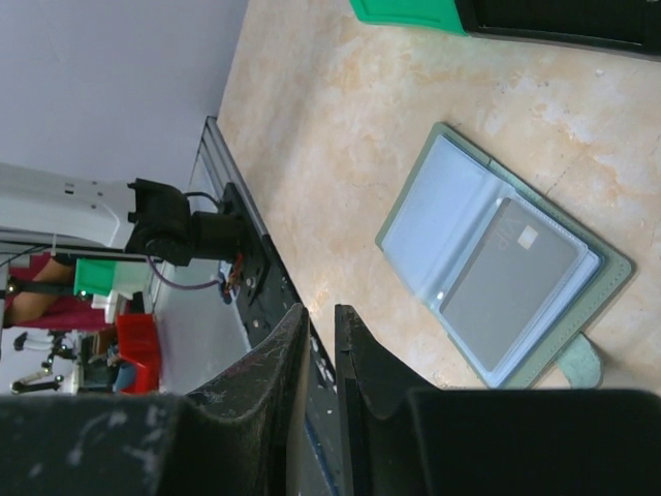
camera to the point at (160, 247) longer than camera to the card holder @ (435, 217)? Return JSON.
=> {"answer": true}
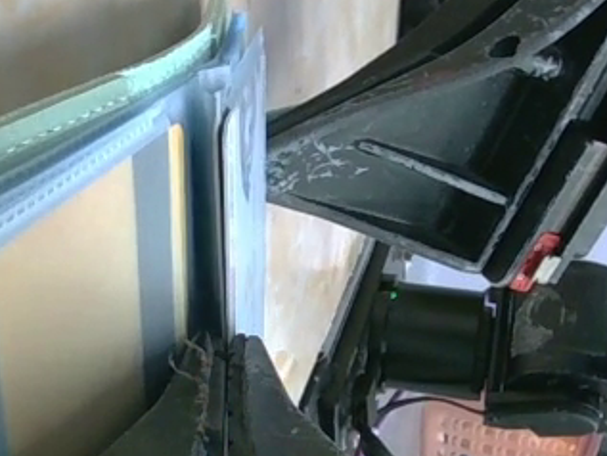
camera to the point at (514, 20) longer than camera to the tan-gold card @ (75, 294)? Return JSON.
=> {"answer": true}
